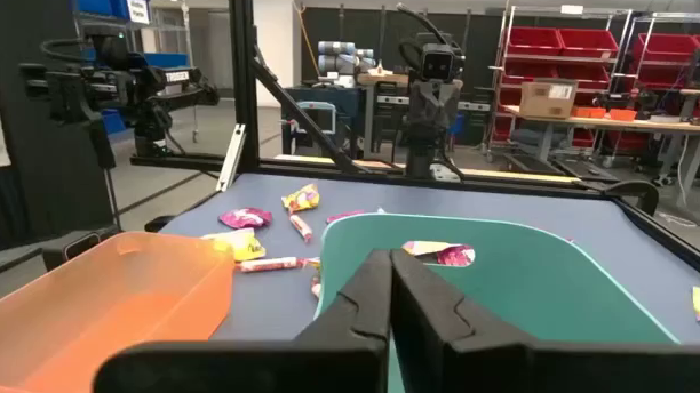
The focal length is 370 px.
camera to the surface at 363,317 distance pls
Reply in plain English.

Seen from the camera, the surface at 363,317 lies at a depth of 6.5 centimetres.

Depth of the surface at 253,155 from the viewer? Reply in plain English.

The distance between the lens and the surface at 253,155 is 78.6 centimetres.

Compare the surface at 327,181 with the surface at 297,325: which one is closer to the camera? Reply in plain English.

Looking at the surface at 327,181 and the surface at 297,325, the camera sits closer to the surface at 297,325.

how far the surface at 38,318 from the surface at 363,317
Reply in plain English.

The straight-line distance between the surface at 38,318 and the surface at 363,317 is 34.3 centimetres.

